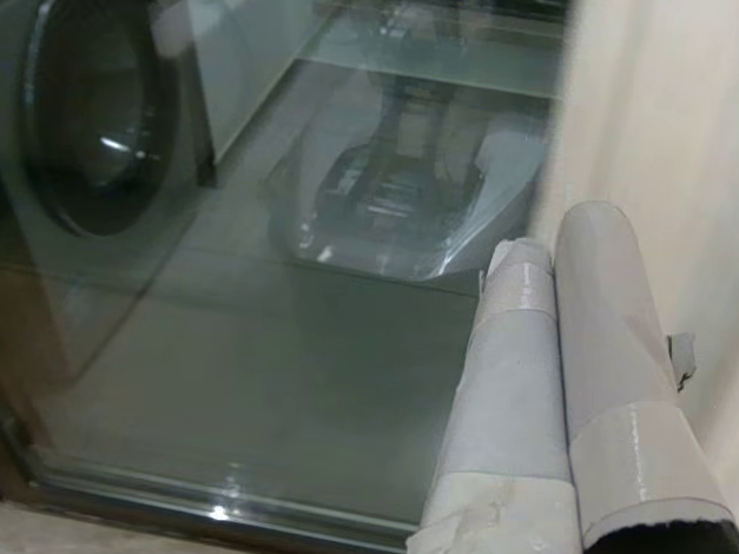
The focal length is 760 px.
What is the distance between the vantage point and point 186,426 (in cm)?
113.1

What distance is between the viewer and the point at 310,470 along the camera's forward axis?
113.6 cm

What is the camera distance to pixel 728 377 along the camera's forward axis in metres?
0.574

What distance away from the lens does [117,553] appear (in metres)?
1.299

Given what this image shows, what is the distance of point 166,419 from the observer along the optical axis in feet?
3.719

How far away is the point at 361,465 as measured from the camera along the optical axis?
3.555ft

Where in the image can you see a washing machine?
(87, 105)

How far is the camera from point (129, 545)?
130.4 cm

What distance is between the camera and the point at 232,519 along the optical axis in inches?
48.74
